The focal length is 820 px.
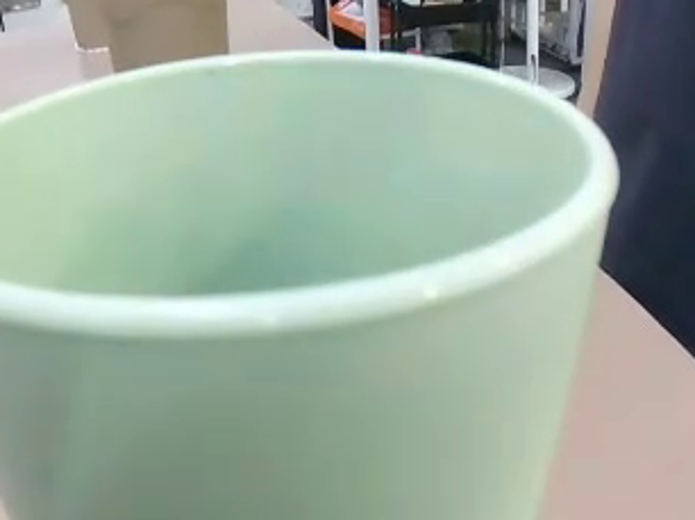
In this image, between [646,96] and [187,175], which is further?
[646,96]

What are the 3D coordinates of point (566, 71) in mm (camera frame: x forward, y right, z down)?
(3341, 945, -808)

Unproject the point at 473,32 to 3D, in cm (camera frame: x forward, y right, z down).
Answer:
(311.4, 51.0, -89.7)

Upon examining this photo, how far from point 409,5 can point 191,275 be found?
3035 mm

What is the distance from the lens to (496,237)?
10.2 cm

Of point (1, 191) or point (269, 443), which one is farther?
point (1, 191)

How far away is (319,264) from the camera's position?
0.121 meters

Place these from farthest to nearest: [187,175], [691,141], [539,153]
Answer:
[691,141]
[187,175]
[539,153]

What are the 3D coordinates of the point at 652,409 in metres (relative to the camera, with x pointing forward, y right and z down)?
(0.295, 0.119, 0.055)

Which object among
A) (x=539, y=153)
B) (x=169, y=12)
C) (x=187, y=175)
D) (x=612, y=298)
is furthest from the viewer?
(x=169, y=12)

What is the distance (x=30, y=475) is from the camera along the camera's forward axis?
6.6 cm

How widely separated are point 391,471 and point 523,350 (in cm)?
1.4

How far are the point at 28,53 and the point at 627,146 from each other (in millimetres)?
640

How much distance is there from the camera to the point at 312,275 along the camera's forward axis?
122 millimetres

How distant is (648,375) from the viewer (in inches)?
12.31

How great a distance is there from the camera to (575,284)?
68mm

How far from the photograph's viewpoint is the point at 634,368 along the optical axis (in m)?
0.318

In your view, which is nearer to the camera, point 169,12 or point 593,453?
point 593,453

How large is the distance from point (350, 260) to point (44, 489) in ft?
0.208

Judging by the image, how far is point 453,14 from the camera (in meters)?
3.017

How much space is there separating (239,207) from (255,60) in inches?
0.85

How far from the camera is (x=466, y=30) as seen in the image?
311.3 centimetres

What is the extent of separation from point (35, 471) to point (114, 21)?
432mm
